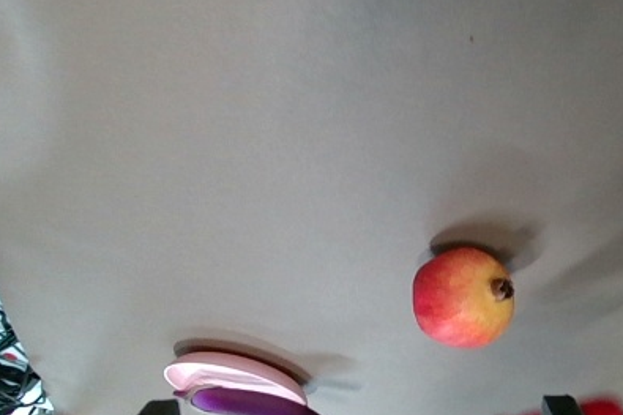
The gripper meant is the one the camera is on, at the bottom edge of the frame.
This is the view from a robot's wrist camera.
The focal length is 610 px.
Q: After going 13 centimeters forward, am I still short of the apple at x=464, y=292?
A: yes
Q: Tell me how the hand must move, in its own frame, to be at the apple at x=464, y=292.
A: right 2.3 inches, down 2.0 inches, forward 10.8 inches
